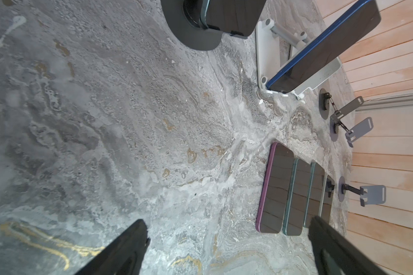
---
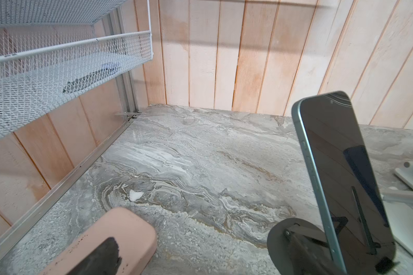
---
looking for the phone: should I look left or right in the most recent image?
right
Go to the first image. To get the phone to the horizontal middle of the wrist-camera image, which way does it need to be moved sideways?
left
